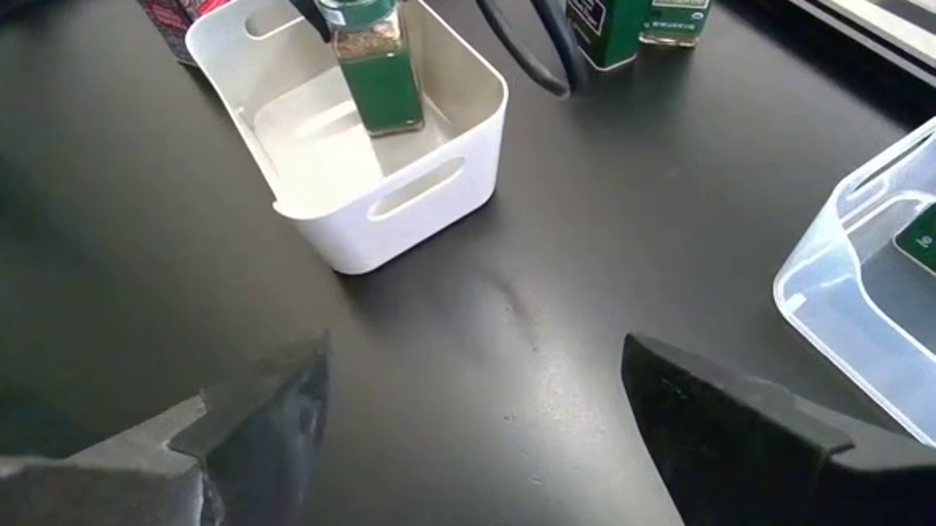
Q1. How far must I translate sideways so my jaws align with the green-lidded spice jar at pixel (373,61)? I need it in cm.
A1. left by 4.6

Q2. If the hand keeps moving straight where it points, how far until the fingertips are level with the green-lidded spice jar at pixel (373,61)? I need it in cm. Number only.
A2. 23.9

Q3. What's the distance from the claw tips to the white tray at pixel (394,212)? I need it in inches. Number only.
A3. 7.1

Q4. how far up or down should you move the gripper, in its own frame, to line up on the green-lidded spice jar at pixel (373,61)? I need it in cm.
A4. up by 6.0

